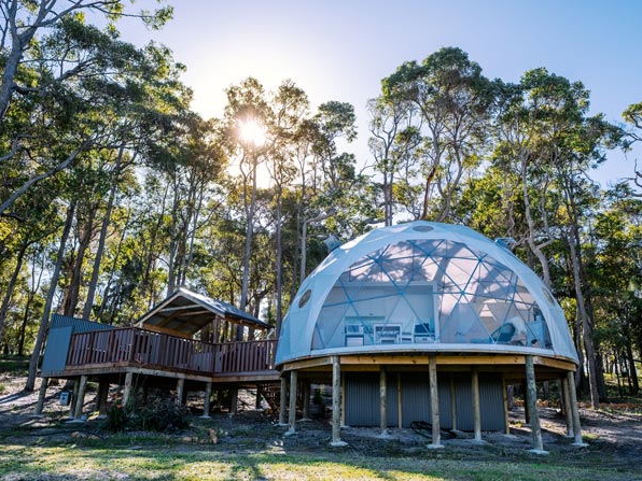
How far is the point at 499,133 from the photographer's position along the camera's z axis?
26.1 meters

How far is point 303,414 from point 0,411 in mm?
9750

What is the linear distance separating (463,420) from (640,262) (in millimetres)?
22492

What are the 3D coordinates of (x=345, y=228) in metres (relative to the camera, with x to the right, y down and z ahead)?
(1.41, -0.69, 29.32)

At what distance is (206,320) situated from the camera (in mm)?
19424

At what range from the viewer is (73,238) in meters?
32.0

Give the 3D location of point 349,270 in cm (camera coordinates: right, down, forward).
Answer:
(80, 85, 1411)

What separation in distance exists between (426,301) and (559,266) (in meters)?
20.5

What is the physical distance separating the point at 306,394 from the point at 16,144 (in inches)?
522

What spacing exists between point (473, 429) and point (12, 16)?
18608 millimetres

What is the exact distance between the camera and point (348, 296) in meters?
13.6

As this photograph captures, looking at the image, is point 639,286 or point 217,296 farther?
point 217,296

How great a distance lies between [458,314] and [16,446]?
1009 centimetres

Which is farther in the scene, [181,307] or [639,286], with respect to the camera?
[639,286]

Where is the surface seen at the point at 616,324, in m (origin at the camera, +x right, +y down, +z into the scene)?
(15.96, 4.54, 27.11)

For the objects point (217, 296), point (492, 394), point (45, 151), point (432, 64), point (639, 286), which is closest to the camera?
point (492, 394)

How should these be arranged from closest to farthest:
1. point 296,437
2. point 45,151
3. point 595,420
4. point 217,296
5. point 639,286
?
point 296,437, point 595,420, point 45,151, point 639,286, point 217,296

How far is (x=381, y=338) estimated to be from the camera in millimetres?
12126

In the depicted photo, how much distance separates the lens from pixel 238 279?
37108mm

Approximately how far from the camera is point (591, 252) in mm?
30145

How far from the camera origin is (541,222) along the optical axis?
2817 cm

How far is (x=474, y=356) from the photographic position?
38.0 ft

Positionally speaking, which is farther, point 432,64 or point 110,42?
point 432,64
